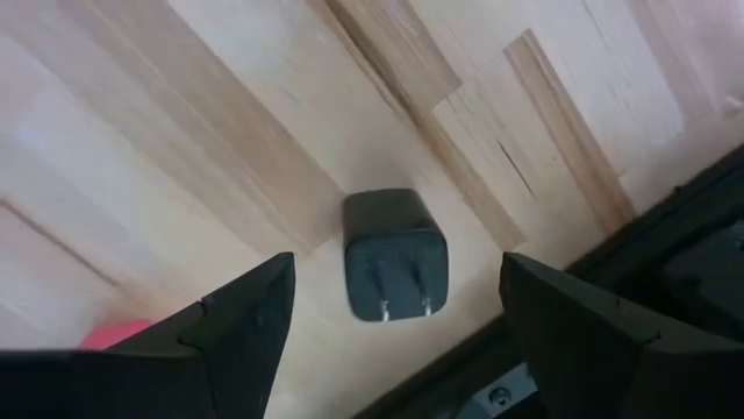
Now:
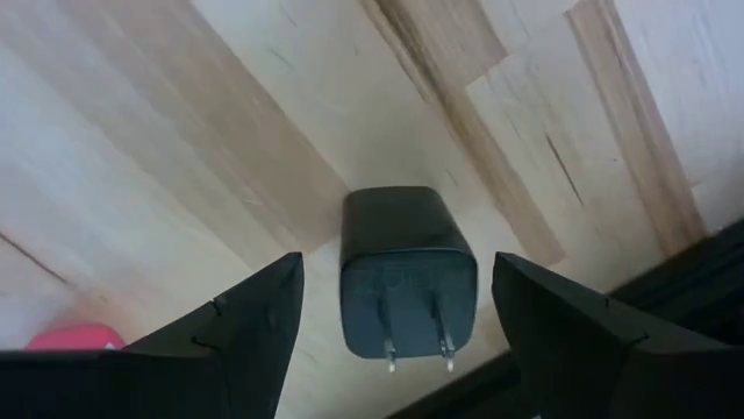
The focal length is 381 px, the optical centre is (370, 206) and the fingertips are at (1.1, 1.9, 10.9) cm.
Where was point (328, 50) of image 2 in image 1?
[324, 86]
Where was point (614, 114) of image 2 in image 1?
[549, 123]
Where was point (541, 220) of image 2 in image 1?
[501, 209]
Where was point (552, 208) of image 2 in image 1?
[510, 200]
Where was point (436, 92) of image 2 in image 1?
[409, 113]
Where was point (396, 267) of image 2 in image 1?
[384, 246]
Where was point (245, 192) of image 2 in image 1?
[263, 200]
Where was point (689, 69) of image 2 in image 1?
[603, 87]
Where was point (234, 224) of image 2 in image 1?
[252, 226]
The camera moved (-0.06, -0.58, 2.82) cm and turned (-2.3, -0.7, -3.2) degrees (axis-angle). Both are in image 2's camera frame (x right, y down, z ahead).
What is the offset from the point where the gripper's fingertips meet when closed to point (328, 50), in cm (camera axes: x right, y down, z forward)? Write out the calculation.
In image 1: (324, 86)
Lens distortion: small
Without the rotation = (324, 86) rotated by (2.3, 0.7, 3.2) degrees = (335, 67)
Disparity in y = 67 - 50 = 17 px
Pixels from centre = 67 - 206 = -139 px
Depth = (focal length * move down - pixels from centre * move ahead) / disparity = (381 * (-0.58) - (-139) * 2.82) / 17 = (-220.98 - (-391.98)) / 17 = 171 / 17 = 10.1 cm
Right of the camera = (x - centre x) * depth / focal length = (328 - 370) * 10.1 / 381 = -1.1 cm
Down from the camera = (y - centre y) * depth / focal length = (50 - 206) * 10.1 / 381 = -4.1 cm
From the fingertips = (right, down, depth) - fingertips = (-1.1, -4.1, 10.1) - (1.1, 1.9, 10.9) = (-2.2, -6.0, -0.8) cm
Between the fingers? no
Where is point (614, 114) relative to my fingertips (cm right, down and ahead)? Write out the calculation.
In image 1: (549, 123)
Lens distortion: small
Without the rotation = (549, 123) rotated by (2.3, 0.7, 3.2) degrees = (561, 117)
Disparity in x = 561 - 614 = -53 px
Pixels from centre = 561 - 370 = 191 px
Depth = (focal length * move right - pixels from centre * move ahead) / disparity = (381 * (-0.06) - 191 * 2.82) / (-53) = (-22.86 - 538.62) / (-53) = -561.48 / (-53) = 10.6 cm
Right of the camera = (x - centre x) * depth / focal length = (614 - 370) * 10.6 / 381 = 6.8 cm
Down from the camera = (y - centre y) * depth / focal length = (114 - 206) * 10.6 / 381 = -2.6 cm
From the fingertips = (right, down, depth) - fingertips = (6.8, -2.6, 10.6) - (1.1, 1.9, 10.9) = (5.7, -4.5, -0.3) cm
Between the fingers? no
